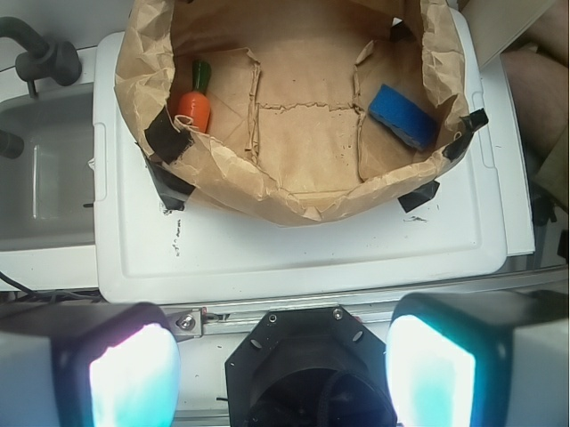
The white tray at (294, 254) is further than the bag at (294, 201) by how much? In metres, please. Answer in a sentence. Along the optical axis, the white tray at (294, 254) lies beyond the bag at (294, 201) by 0.13m.
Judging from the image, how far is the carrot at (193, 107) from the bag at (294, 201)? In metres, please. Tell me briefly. Straight-line distance, the carrot at (193, 107) to the bag at (294, 201): 0.18m.
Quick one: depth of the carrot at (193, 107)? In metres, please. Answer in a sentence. The camera sees the carrot at (193, 107) at a depth of 0.28m.
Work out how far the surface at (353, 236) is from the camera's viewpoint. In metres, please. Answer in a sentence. From where the picture was taken, the surface at (353, 236) is about 0.29m away.
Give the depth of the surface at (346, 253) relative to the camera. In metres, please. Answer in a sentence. In camera coordinates, the surface at (346, 253) has a depth of 0.29m.
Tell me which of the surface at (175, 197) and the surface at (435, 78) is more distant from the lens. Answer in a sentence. Seen from the camera, of the surface at (175, 197) and the surface at (435, 78) the further one is the surface at (175, 197).
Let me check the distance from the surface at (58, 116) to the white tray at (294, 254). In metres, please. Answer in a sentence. In the real scene, the surface at (58, 116) and the white tray at (294, 254) are separated by 0.32m, point to point.
